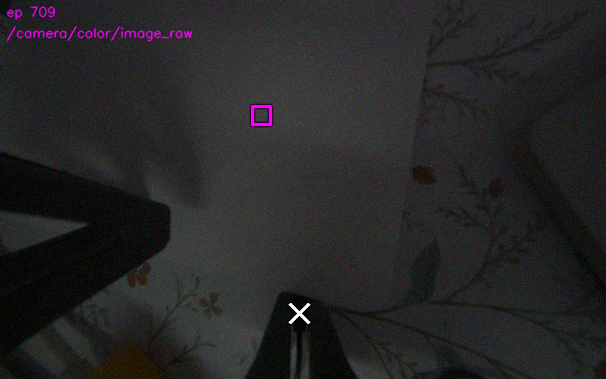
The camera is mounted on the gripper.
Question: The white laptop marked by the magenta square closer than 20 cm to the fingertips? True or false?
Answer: true

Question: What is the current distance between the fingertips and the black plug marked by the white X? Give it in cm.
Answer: 0.5 cm

